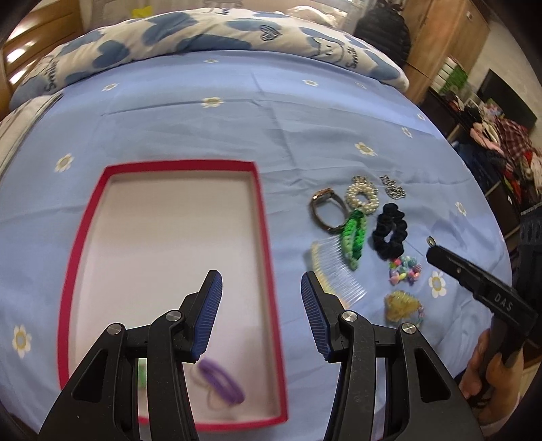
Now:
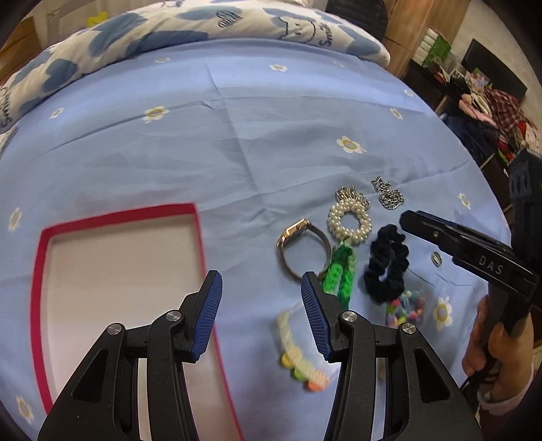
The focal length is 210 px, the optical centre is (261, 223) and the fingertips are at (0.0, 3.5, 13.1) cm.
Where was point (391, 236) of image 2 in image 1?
[394, 212]
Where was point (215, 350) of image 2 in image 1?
[264, 262]
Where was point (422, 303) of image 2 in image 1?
[419, 268]
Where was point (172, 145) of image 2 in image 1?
[229, 126]
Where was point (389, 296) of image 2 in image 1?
[392, 254]
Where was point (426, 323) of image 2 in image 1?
[423, 287]
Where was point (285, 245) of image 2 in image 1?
[315, 204]
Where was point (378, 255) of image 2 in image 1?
[383, 221]
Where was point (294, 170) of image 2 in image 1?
[322, 158]
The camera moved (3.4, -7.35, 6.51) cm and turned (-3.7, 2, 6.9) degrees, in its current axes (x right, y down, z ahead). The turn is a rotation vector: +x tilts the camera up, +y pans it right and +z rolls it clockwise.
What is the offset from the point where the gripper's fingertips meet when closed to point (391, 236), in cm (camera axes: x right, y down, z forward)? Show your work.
Match in image 1: (394, 212)
Lens distortion: too large to triangulate
Depth by eye ≈ 21.2 cm
Right of the camera ≈ 15.3 cm
Down from the camera ≈ 1.5 cm
Offset = (right, down, depth) − fingertips = (15.3, 1.5, 21.2) − (0.0, 3.5, 13.1) = (15.3, -2.0, 8.1) cm
Between the fingers? no
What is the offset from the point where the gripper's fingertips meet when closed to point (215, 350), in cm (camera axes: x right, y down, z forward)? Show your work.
Match in image 1: (264, 262)
Lens distortion: too large to triangulate
Depth by eye ≈ 14.9 cm
Right of the camera ≈ -3.8 cm
Down from the camera ≈ 10.6 cm
Offset = (right, down, depth) − fingertips = (-3.8, 10.6, 14.9) − (0.0, 3.5, 13.1) = (-3.8, 7.1, 1.8) cm
Between the fingers? no
